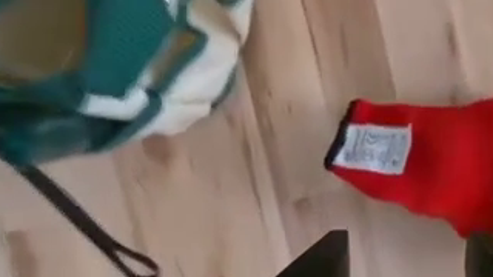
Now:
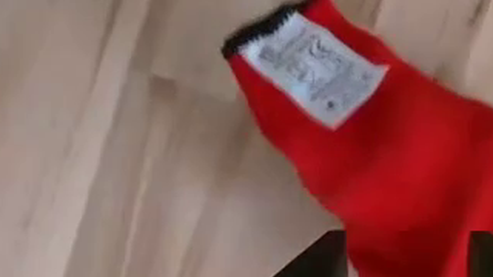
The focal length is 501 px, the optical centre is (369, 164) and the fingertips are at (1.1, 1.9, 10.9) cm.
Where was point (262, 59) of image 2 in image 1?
[347, 159]
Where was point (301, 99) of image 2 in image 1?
[377, 168]
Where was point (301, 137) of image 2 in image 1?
[390, 187]
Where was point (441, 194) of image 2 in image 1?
[488, 170]
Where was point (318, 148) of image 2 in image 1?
[402, 188]
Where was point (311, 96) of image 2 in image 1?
[382, 163]
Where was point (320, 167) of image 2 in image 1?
[410, 196]
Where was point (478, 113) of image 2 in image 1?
[481, 109]
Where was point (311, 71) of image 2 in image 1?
[375, 151]
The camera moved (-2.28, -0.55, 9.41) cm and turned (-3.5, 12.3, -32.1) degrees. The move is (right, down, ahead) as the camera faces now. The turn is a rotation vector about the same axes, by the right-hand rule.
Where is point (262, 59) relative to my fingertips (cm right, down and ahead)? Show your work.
Same point in image 1: (347, 159)
Lens distortion: small
With the camera's turn undone = (347, 159) rotated by (3.5, -12.3, 32.1) degrees = (257, 88)
Shift in y = 88 − 59 = 29 px
Pixels from centre = 88 − 164 = -76 px
Depth = (focal length × move down − pixels from centre × move ahead) ÷ shift = (501 × (-0.55) − (-76) × 9.41) ÷ 29 = (-275.55 − (-715.16)) ÷ 29 = 439.61 ÷ 29 = 15.2 cm
Right of the camera = (x − centre x) × depth ÷ focal length = (262 − 369) × 15.2 ÷ 501 = -3.2 cm
Down from the camera = (y − centre y) × depth ÷ focal length = (59 − 164) × 15.2 ÷ 501 = -3.2 cm
From the fingertips = (right, down, depth) − fingertips = (-3.2, -3.2, 15.2) − (1.1, 1.9, 10.9) = (-4.3, -5.1, 4.3) cm
Between the fingers? no
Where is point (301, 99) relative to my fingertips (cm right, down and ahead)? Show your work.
Same point in image 1: (377, 168)
Lens distortion: small
With the camera's turn undone = (377, 168) rotated by (3.5, -12.3, 32.1) degrees = (279, 112)
Shift in x = 279 − 301 = -22 px
Pixels from centre = 279 − 369 = -90 px
Depth = (focal length × move right − pixels from centre × move ahead) ÷ shift = (501 × (-2.28) − (-90) × 9.41) ÷ (-22) = (-1142.28 − (-846.9)) ÷ (-22) = -295.38 ÷ (-22) = 13.4 cm
Right of the camera = (x − centre x) × depth ÷ focal length = (301 − 369) × 13.4 ÷ 501 = -1.8 cm
Down from the camera = (y − centre y) × depth ÷ focal length = (99 − 164) × 13.4 ÷ 501 = -1.7 cm
From the fingertips = (right, down, depth) − fingertips = (-1.8, -1.7, 13.4) − (1.1, 1.9, 10.9) = (-2.9, -3.6, 2.5) cm
Between the fingers? no
